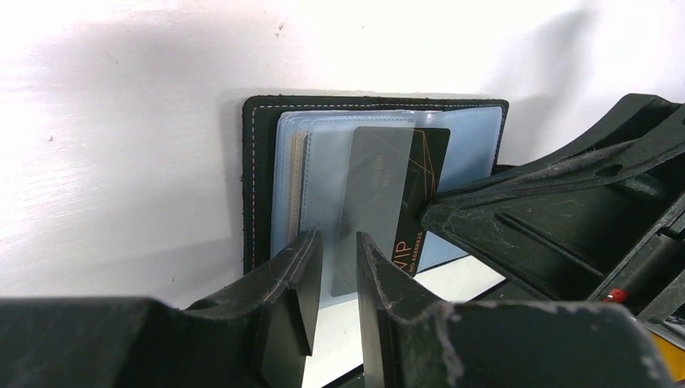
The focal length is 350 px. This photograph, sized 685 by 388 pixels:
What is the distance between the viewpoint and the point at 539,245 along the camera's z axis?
16.2 centimetres

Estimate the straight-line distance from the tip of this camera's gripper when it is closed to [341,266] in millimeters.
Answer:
27

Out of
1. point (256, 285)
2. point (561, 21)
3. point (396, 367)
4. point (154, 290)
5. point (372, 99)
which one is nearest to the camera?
point (396, 367)

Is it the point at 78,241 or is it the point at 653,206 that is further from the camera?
the point at 653,206

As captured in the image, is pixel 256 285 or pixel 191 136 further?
pixel 191 136

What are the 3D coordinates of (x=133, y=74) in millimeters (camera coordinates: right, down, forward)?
(-65, -38, 106)

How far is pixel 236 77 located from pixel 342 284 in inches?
4.24

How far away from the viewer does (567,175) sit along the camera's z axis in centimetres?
15.7

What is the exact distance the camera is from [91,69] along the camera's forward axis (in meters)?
0.101

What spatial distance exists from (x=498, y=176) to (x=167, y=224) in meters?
0.153

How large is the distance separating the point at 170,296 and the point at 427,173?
4.98 inches

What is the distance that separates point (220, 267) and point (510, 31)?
0.192m

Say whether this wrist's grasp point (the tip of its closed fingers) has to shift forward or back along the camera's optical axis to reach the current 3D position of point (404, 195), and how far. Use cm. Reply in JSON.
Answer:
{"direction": "forward", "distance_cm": 2.1}

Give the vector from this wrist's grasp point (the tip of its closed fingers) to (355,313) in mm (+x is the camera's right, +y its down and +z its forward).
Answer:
(10, 50, 53)

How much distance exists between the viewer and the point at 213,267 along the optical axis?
14.3 cm

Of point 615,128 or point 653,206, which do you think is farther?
point 615,128

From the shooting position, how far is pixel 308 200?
146mm

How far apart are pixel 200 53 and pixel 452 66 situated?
0.395 feet

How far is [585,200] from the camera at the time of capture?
0.153 metres

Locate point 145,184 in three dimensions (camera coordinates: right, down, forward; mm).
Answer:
(-69, -5, 119)

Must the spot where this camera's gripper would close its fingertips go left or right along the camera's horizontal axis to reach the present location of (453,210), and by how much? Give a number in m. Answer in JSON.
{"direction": "right", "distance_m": 0.056}

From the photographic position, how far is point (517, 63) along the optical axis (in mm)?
203

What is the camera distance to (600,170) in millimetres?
148

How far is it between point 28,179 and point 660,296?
228mm

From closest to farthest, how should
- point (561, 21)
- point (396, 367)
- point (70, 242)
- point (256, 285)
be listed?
point (396, 367) < point (256, 285) < point (70, 242) < point (561, 21)

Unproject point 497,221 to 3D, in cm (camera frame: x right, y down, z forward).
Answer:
(7.1, 1.1, 16.5)

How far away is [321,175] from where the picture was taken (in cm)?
14.5
